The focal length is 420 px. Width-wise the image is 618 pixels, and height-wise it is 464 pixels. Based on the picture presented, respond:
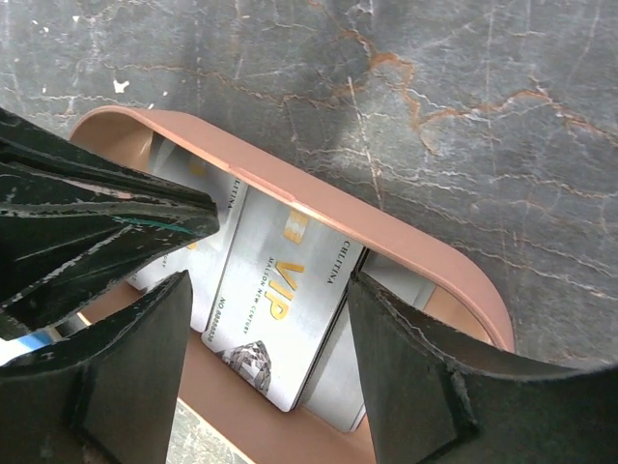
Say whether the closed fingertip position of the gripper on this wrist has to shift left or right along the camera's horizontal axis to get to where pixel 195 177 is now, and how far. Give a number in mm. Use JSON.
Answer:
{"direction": "left", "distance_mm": 35}

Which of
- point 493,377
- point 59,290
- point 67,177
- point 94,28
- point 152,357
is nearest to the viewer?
point 493,377

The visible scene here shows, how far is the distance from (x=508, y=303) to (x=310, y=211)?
77 millimetres

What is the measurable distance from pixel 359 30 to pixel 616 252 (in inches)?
4.31

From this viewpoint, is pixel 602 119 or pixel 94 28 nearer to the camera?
pixel 602 119

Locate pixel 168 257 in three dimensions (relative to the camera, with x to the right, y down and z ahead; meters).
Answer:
(-0.067, 0.012, 0.193)

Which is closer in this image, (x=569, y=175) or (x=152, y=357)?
(x=152, y=357)

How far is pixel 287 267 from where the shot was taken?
16.5 cm

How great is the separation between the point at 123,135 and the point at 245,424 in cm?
13.6

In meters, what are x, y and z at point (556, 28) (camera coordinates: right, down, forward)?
(0.072, -0.059, 0.128)

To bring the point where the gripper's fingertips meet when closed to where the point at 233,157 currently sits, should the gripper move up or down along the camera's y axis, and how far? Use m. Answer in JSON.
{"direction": "up", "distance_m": 0.043}

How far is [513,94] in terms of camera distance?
0.445 feet

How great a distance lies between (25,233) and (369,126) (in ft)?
0.400

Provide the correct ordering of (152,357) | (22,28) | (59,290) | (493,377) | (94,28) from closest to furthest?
(493,377) → (152,357) → (59,290) → (94,28) → (22,28)

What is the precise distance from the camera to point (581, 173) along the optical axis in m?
0.133

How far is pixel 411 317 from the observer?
0.101 m

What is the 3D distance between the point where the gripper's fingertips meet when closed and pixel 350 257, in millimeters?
31

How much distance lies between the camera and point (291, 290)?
16.7cm

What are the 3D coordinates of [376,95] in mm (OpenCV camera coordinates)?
(24, -49, 153)

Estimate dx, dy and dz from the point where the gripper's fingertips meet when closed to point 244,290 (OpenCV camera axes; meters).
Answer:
(-0.013, 0.008, 0.027)

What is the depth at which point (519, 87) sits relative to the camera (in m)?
0.135

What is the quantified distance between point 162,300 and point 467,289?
8.6 cm

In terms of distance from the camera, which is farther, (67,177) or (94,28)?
(94,28)

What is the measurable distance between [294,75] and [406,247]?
3.25 inches

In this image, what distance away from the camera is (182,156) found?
0.180 m

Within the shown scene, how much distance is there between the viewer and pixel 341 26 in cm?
15.3

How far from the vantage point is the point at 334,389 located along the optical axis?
17.5 cm
